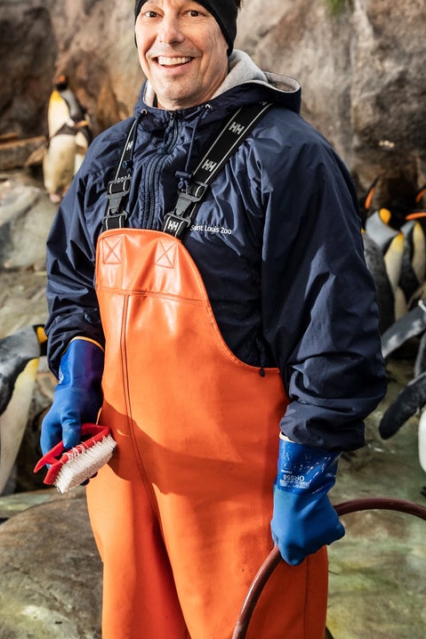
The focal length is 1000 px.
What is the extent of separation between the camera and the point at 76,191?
76.1 inches

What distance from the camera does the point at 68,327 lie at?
6.39ft

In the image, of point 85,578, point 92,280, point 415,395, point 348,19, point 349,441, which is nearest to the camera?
point 349,441

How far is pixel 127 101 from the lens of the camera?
870cm

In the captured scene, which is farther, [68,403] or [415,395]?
[415,395]

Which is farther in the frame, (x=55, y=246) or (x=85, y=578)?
(x=85, y=578)

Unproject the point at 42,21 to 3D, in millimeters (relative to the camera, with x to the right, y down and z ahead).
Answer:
(-1891, -3292, 10962)

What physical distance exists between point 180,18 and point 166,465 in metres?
0.77

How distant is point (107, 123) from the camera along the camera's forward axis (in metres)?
9.49

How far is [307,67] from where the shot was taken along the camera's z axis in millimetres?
6197

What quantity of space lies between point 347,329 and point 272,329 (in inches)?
5.4

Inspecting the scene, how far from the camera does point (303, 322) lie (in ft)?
5.46

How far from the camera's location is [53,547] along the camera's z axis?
3051mm

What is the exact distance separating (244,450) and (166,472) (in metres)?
0.15

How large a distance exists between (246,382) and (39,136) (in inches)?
376

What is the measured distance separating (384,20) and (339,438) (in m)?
4.37

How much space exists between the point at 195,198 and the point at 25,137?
30.7 ft

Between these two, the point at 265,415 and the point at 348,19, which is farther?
the point at 348,19

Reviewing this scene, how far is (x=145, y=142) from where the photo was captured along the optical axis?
1.83 m

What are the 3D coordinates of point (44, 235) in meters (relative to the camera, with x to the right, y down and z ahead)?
(-1.27, -0.64, 7.49)

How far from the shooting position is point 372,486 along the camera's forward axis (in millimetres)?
3890

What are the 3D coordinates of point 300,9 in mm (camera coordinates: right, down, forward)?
(554, -1981, 6407)

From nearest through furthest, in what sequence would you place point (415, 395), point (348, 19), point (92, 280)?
point (92, 280), point (415, 395), point (348, 19)
